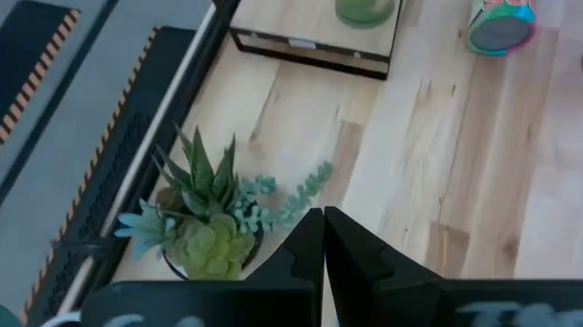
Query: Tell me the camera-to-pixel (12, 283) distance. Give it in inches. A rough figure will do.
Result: roughly 54 inches
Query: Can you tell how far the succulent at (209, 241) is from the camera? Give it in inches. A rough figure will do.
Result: roughly 10 inches
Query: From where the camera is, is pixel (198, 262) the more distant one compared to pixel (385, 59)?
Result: no
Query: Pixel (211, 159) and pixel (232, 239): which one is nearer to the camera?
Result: pixel (232, 239)
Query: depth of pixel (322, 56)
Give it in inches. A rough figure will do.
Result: roughly 14 inches
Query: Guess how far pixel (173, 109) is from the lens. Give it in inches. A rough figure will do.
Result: roughly 15 inches
